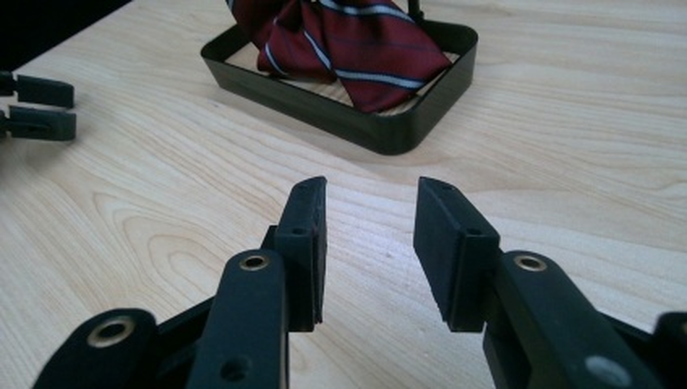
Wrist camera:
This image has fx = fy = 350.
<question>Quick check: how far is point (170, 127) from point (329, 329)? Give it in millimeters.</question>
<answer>212 mm</answer>
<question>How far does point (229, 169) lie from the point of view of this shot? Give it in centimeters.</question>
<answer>23.1 cm</answer>
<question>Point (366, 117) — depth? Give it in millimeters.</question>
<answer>189 mm</answer>
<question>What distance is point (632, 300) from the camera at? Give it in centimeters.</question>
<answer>13.5 cm</answer>
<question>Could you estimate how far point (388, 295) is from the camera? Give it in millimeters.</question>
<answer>157 mm</answer>
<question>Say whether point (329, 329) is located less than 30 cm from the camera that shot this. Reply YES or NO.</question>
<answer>YES</answer>
